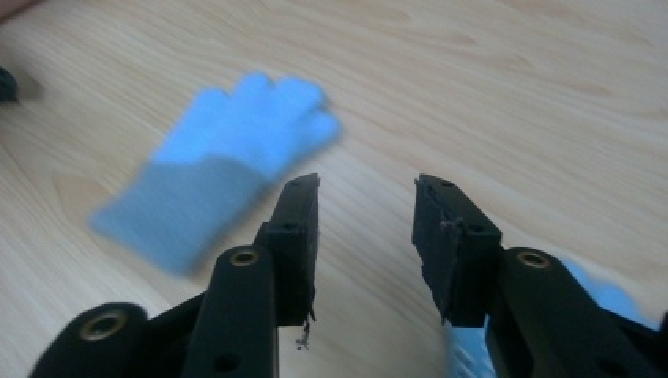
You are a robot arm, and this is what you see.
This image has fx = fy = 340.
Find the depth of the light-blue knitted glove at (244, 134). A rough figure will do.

That's 19 cm.

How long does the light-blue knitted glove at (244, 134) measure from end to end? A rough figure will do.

13 cm end to end.

